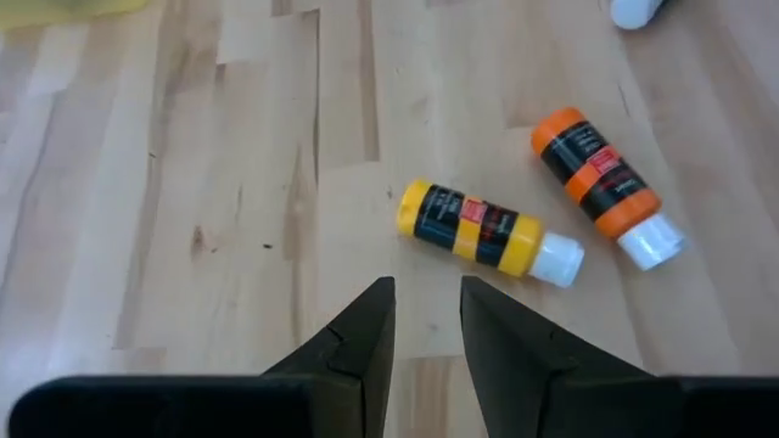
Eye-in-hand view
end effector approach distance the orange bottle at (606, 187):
10.7 cm
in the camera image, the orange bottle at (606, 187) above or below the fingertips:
above
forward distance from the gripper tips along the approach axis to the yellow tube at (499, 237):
9.5 cm
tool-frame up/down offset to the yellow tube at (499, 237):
2.3 cm down
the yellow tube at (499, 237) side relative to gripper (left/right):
right
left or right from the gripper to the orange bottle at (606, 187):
right
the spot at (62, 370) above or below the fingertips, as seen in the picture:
below
